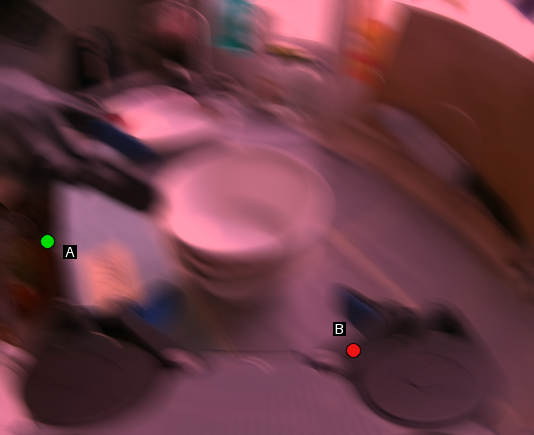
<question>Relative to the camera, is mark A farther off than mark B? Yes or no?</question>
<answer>yes</answer>
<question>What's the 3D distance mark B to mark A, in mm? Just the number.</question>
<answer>1729</answer>
